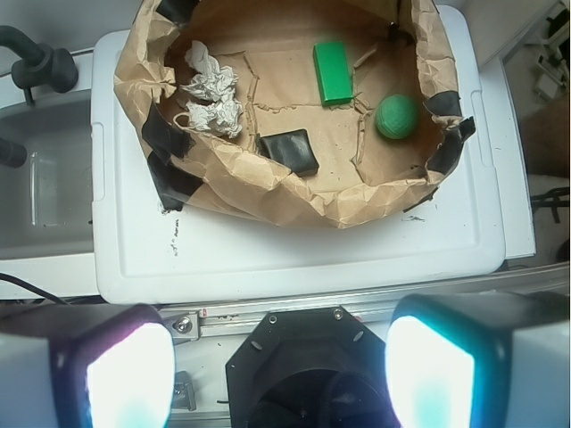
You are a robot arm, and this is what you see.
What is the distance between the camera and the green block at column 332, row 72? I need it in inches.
The camera is 11.3 in from the green block at column 332, row 72.
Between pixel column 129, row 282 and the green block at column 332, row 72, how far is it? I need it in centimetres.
roughly 28.6 cm
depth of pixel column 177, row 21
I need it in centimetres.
Somewhere near 21.2 cm.
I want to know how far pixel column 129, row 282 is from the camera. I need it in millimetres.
Looks like 283 mm.
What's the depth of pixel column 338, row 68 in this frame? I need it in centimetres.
It's 28.6 cm away.
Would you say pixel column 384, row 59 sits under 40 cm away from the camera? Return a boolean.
true
